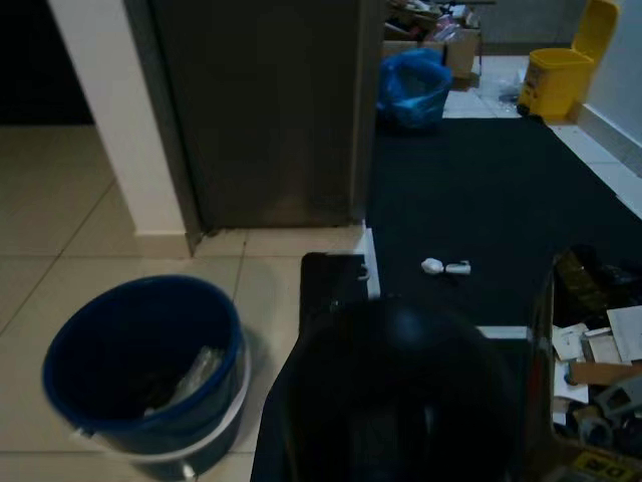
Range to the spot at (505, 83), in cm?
211.7 centimeters

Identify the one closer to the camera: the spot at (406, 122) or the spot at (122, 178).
the spot at (122, 178)

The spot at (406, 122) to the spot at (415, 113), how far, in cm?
4.9 centimeters

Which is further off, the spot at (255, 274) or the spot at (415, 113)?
the spot at (415, 113)

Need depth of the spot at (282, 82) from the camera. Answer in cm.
92.5 centimeters

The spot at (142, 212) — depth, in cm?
100.9 centimeters

